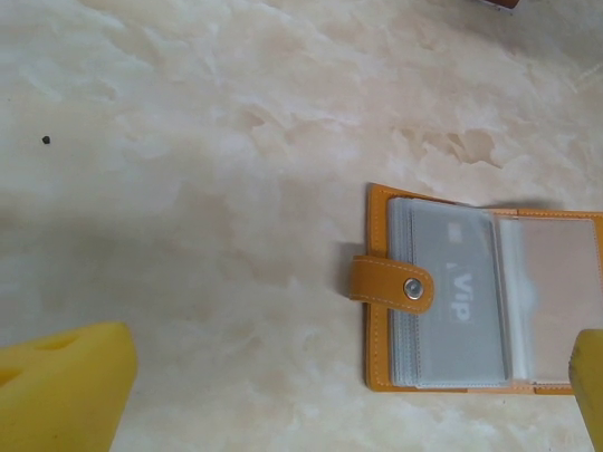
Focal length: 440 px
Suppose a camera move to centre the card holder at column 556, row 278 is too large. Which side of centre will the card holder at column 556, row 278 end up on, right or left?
left
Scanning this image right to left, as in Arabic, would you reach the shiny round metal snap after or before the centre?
before
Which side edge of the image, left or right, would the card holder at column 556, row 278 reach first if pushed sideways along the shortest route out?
right
